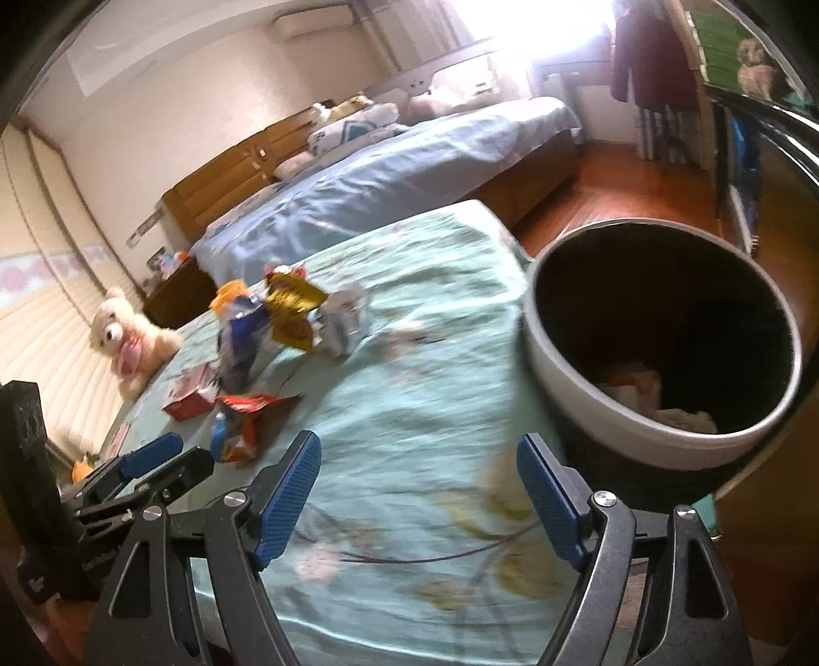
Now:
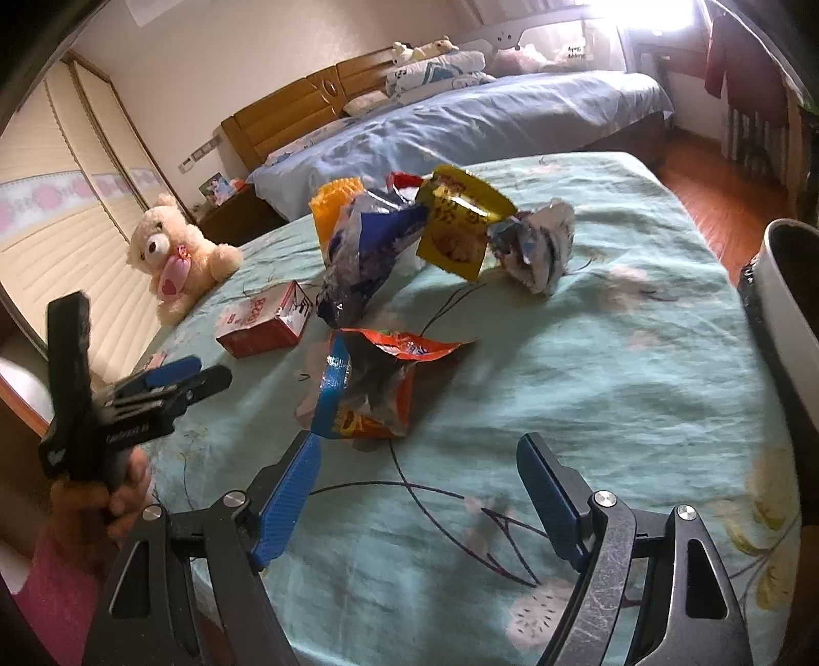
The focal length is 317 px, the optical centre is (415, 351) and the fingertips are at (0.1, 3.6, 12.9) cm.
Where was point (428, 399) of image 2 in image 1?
[274, 434]
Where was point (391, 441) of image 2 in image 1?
[253, 461]
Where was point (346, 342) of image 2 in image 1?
[223, 405]
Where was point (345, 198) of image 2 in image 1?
[230, 300]
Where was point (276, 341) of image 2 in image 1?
[200, 407]
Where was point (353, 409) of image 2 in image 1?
[231, 445]
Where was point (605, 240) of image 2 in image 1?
[407, 299]
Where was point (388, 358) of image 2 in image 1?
[242, 412]
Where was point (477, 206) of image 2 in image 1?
[300, 300]
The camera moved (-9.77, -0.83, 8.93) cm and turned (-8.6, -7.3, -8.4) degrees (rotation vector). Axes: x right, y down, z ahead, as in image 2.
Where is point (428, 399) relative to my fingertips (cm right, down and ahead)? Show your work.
In image 1: (274, 434)
Lens distortion: too large to triangulate
Depth ≈ 16.1 cm
Right of the camera = (x - centre x) * depth / focal length = (428 - 415) * 16.1 / 317 = 0.7 cm
Down from the camera = (y - centre y) * depth / focal length = (399 - 351) * 16.1 / 317 = 2.4 cm
From the fingertips = (right, down, depth) - fingertips = (0.7, 2.4, 16.1) - (0.1, 3.6, 12.9) = (0.6, -1.2, 3.2) cm
Between the fingers? no
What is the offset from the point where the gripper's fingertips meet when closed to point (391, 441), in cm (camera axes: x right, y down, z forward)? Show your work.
In image 1: (253, 461)
Lens distortion: too large to triangulate
Depth ≈ 15.3 cm
Right of the camera ≈ -1.2 cm
Down from the camera ≈ 4.5 cm
From the fingertips = (right, down, depth) - fingertips = (-1.2, 4.5, 15.3) - (0.1, 3.6, 12.9) = (-1.3, 0.9, 2.4) cm
Between the fingers? no
